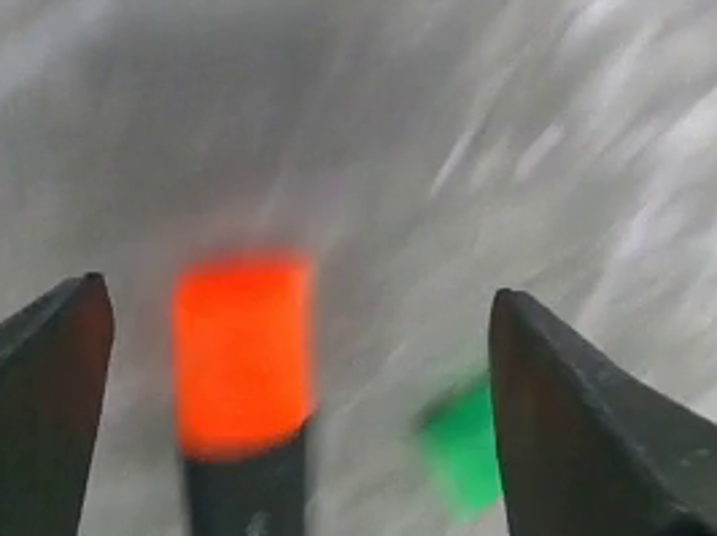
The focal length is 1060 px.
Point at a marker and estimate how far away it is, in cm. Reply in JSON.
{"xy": [243, 515], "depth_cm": 21.1}
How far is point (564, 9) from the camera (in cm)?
21.6
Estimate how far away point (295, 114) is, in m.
0.202
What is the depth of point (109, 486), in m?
0.216
